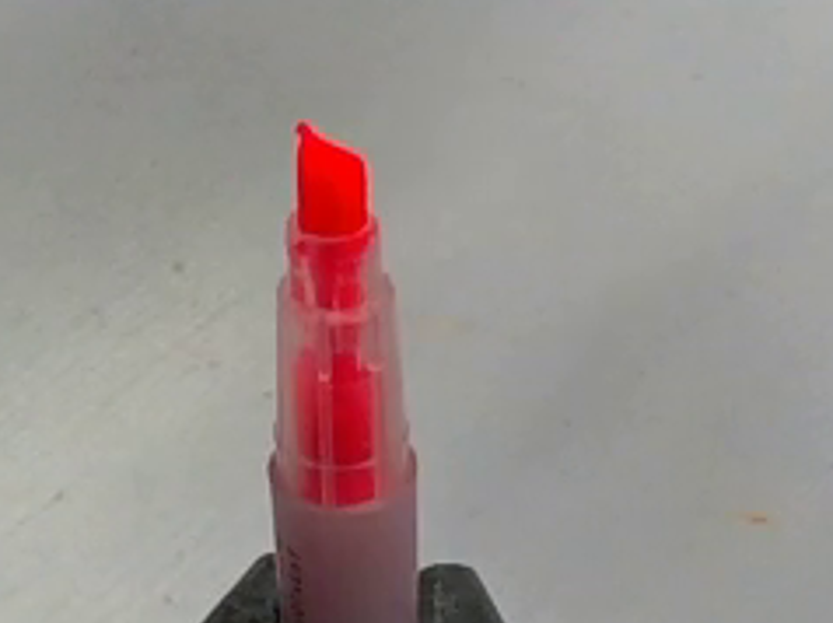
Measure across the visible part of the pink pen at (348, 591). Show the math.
Physical span ≈ 1.0 cm
Opposite edges: (282, 591), (415, 591)
Apparent span = 415 − 282 = 133 px
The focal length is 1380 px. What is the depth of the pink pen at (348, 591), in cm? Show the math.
Distance = focal length × physical span / apparent span = 1380 × 1.0 / 133 = 10.4 cm
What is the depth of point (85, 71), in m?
0.345
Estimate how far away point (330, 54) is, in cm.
37.1
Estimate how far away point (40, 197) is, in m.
0.333
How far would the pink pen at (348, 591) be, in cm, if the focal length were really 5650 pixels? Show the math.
Distance = focal length × physical span / apparent span = 5650 × 1.0 / 133 = 42.5 cm
